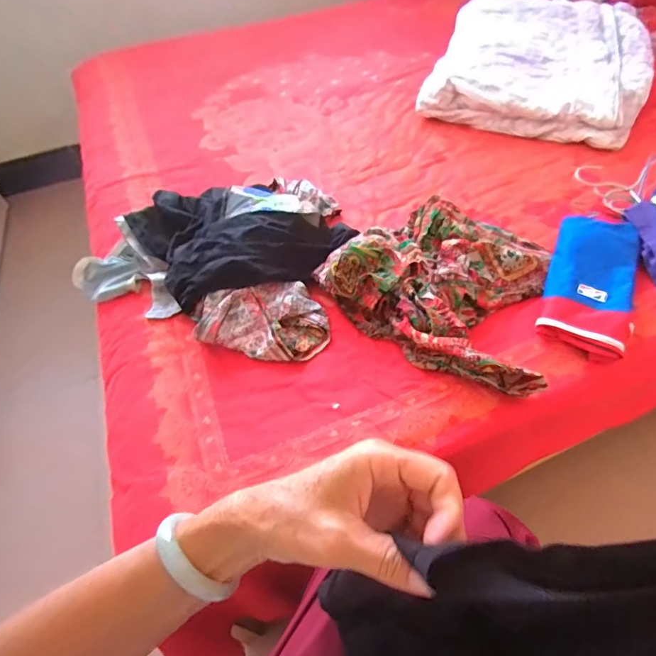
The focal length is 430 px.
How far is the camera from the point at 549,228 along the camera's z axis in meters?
0.792

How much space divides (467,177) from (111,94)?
1.083m

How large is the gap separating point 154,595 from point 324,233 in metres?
0.629

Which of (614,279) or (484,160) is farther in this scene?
(484,160)

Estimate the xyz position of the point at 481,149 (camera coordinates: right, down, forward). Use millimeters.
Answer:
(364, -406, 1012)

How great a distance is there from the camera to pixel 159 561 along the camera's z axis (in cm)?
25.9

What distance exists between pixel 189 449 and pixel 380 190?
2.096 ft

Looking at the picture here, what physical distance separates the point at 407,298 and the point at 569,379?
0.263 metres

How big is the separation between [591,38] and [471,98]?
47.5 cm

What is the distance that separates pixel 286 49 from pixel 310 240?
1.088 metres

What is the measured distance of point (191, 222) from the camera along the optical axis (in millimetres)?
812

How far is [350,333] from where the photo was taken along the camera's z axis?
0.689 metres

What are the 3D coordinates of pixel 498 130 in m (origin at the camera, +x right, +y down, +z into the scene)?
(0.414, -0.463, 1.038)

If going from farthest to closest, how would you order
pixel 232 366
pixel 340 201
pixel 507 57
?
pixel 507 57, pixel 340 201, pixel 232 366

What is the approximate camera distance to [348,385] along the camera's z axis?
0.627m

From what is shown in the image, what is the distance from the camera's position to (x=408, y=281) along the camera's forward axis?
0.654m

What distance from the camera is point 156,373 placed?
697 millimetres

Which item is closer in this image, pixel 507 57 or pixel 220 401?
pixel 220 401

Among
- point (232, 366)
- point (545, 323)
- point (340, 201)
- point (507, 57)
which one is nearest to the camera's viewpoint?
point (545, 323)

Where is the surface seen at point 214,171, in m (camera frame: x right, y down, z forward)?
(-0.240, -0.343, 1.093)

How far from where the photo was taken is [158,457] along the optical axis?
59.4 centimetres

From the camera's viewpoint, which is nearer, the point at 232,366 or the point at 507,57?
the point at 232,366

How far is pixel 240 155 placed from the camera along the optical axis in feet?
3.733
